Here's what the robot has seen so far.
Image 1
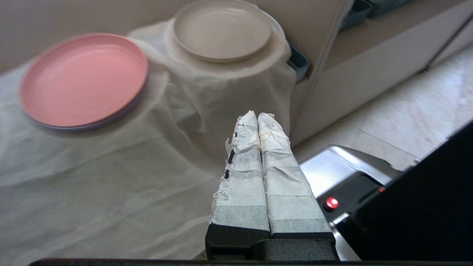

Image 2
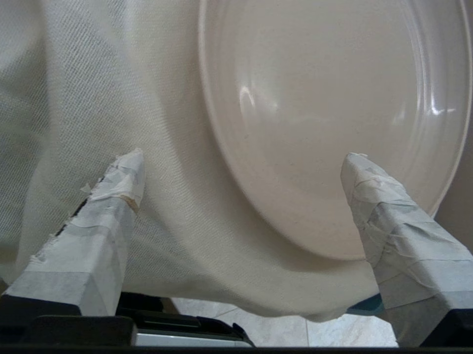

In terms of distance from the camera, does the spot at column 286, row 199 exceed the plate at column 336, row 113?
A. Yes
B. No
B.
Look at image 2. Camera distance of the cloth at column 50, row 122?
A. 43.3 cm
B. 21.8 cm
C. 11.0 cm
C.
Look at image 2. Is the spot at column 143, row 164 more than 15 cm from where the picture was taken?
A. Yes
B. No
B.
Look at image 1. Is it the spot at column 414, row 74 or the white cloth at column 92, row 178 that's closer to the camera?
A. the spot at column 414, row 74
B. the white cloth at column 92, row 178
B.
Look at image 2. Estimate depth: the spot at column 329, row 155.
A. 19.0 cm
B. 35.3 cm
A.
